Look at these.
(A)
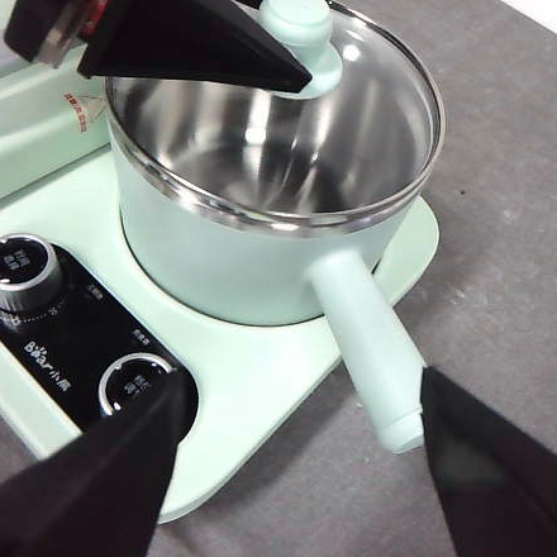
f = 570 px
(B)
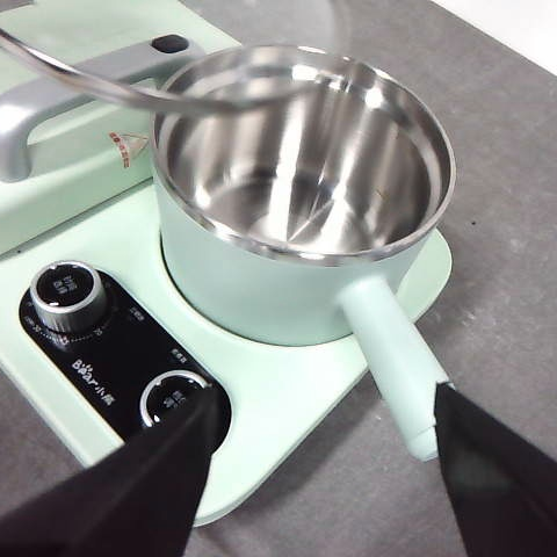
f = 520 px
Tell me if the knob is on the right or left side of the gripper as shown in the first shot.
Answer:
left
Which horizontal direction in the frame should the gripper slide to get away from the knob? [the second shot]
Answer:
right
